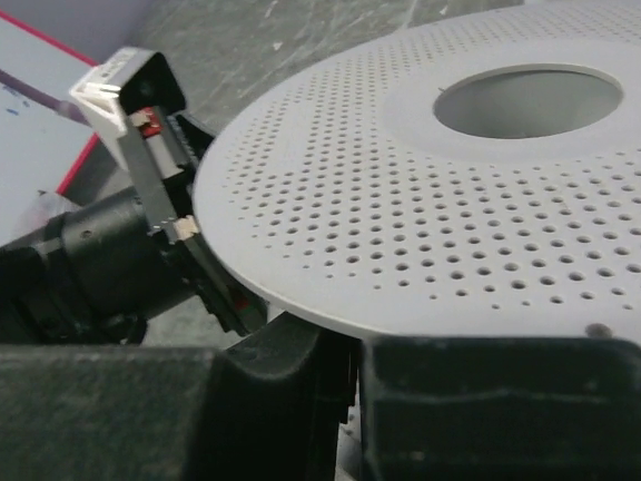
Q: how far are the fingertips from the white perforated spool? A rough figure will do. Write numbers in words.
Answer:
eight centimetres
